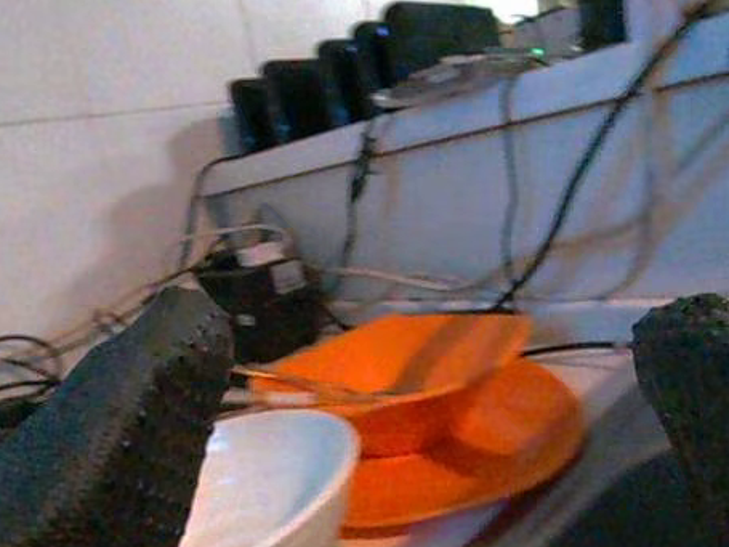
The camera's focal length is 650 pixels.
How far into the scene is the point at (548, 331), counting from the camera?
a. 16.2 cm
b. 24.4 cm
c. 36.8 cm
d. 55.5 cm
d.
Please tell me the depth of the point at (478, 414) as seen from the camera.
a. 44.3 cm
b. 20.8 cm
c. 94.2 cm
a.
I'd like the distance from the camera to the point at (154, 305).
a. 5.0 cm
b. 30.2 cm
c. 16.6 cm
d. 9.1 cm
d.
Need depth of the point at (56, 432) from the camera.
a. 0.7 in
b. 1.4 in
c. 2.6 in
c.
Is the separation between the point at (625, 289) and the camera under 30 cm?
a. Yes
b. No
b.
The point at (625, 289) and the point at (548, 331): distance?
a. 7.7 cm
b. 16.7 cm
a.
